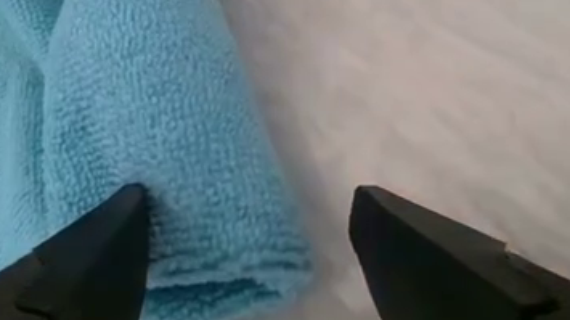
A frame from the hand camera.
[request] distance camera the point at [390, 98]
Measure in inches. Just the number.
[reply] 4.9
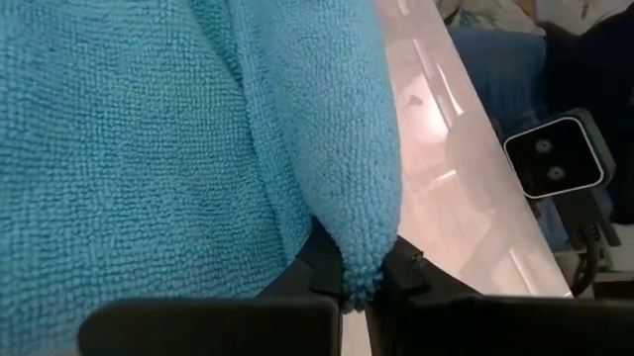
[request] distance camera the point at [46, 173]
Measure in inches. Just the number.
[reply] 3.6
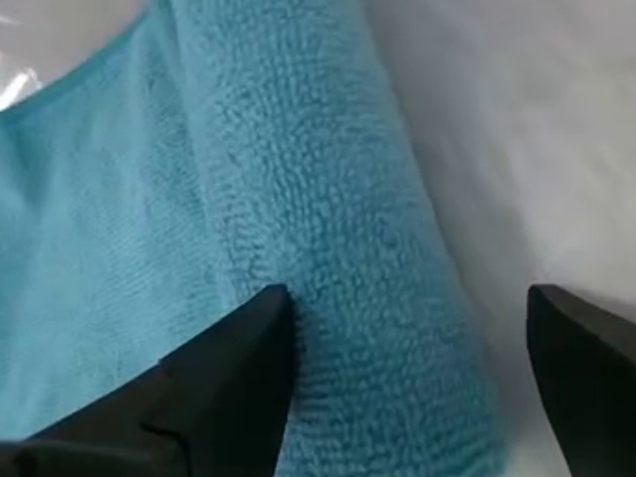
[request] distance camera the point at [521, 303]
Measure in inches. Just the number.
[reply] 4.7
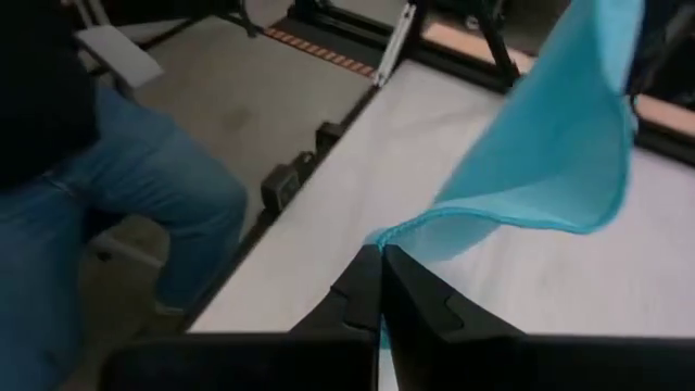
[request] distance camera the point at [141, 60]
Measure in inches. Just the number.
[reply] 33.0
